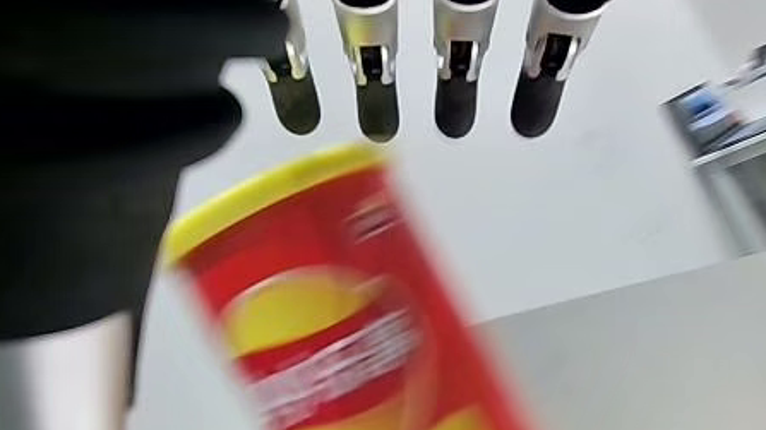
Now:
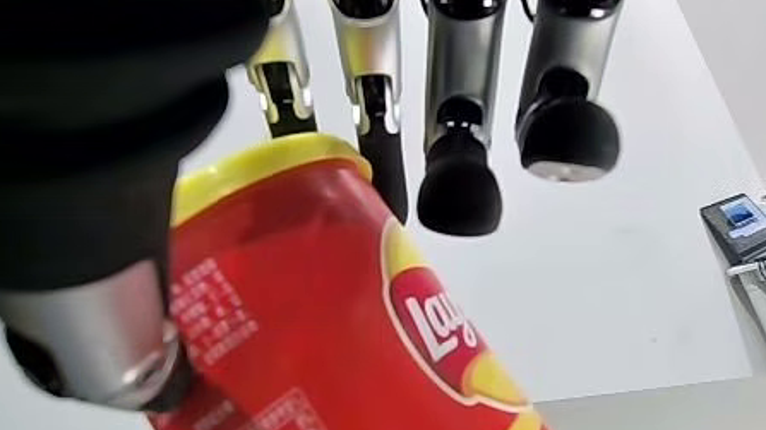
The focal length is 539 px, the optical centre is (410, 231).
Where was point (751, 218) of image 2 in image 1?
[711, 108]
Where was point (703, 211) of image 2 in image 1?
[664, 106]
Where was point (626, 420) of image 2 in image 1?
[605, 323]
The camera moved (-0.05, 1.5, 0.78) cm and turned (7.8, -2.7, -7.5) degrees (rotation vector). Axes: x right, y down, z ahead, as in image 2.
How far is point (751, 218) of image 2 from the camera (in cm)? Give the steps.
Same point in image 1: (711, 108)
Lens distortion: small
With the camera's turn undone = (711, 108) rotated by (-7.8, 2.7, 7.5) degrees = (749, 223)
Shift in y = 223 − 218 = 5 px, too small to triangulate
Depth ≈ 168.2 cm
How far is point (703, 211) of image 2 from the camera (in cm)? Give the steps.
Same point in image 1: (664, 106)
Lens distortion: small
With the camera's turn undone = (664, 106) rotated by (-7.8, 2.7, 7.5) degrees = (700, 215)
Shift in y = 215 − 211 = 4 px, too small to triangulate
Depth ≈ 161.7 cm
